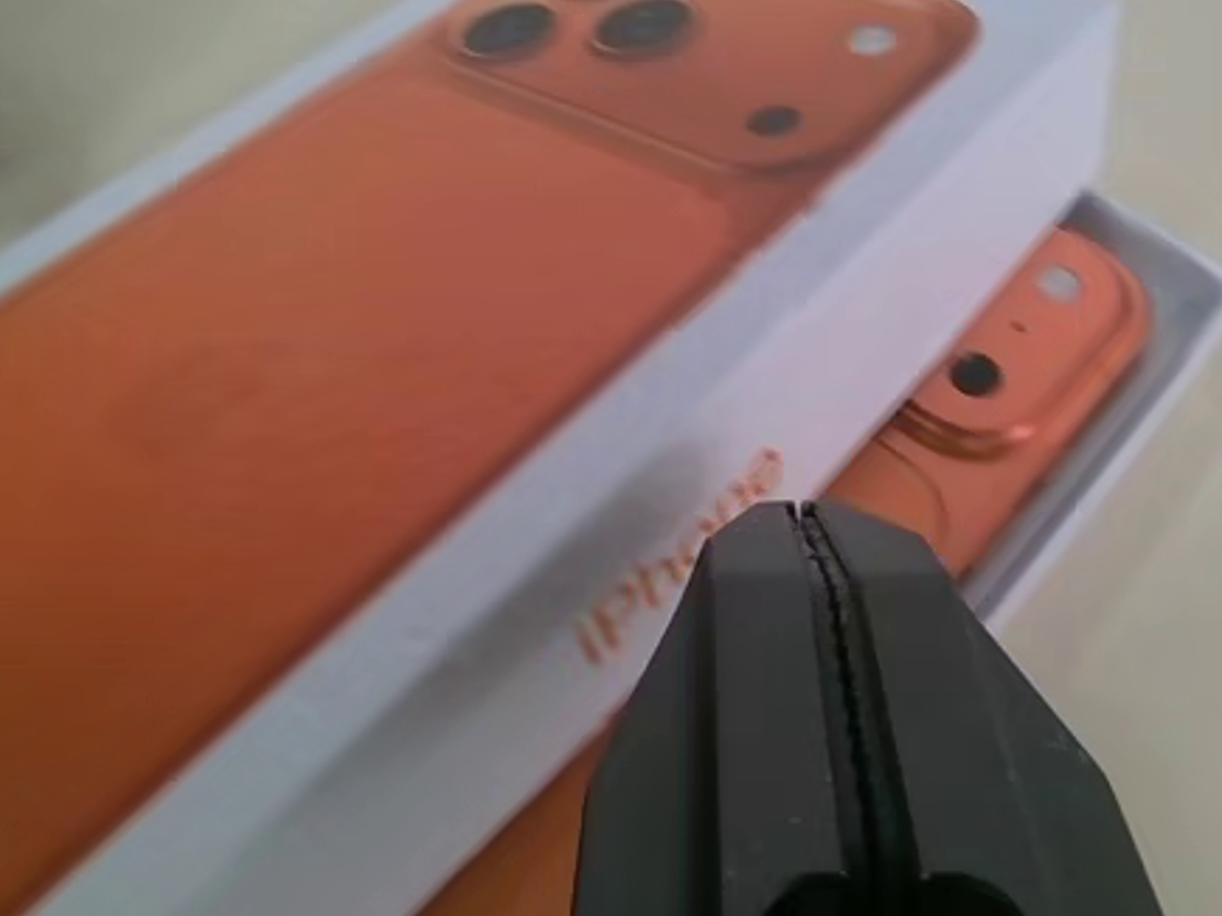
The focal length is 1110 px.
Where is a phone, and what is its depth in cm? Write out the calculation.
Pixel: (1043, 355)
Opposite edges: (951, 359), (1061, 451)
Apparent size = √((1061 − 951)² + (451 − 359)²) = 143 px
True size ≈ 1.9 cm
Distance from the camera = focal length × true size ÷ apparent size = 1110 × 1.9 ÷ 143 = 14.7 cm
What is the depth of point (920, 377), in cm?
14.3
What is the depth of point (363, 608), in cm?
9.8
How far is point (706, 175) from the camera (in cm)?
13.1
